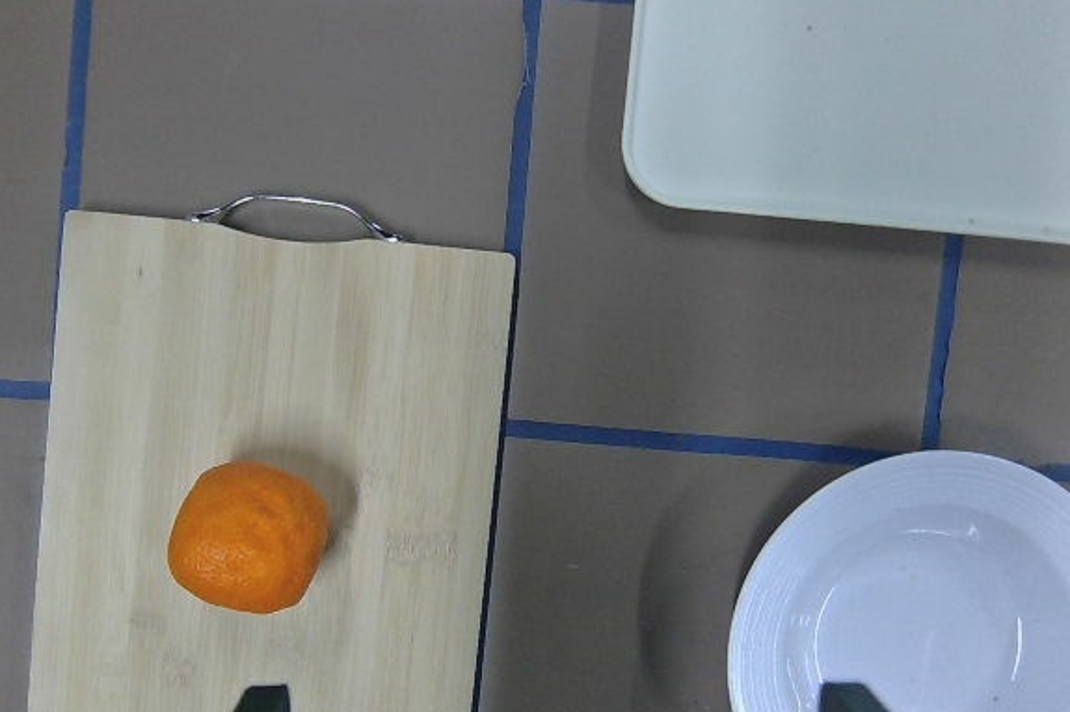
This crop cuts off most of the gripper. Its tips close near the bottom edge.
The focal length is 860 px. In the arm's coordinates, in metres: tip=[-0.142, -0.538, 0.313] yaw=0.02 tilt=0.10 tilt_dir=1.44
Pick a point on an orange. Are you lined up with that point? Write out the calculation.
Orange: at (248, 538)
Where the gripper would land: (498, 494)
Gap right in the image ≈ -0.120 m
Gap up in the image ≈ -0.009 m
Image right, in the arm's axes = (cos(yaw), sin(yaw)) = (cos(0.02), sin(0.02)) = (1.000, 0.020)
Image up, in the arm's axes = (-sin(yaw), cos(yaw)) = (-0.020, 1.000)
Move = gap right × image right + gap up × image up = -0.120 × (1.000, 0.020) + (-0.009) × (-0.020, 1.000) = (-0.120, -0.011) m
Target = tip + move = (-0.142, -0.538) + (-0.120, -0.011) = (-0.262, -0.549) m
Length of the move = √((-0.120)² + (-0.011)²) = 0.121 m
Lined up (within 0.02 m)? 0.121 ≥ 0.02, so no
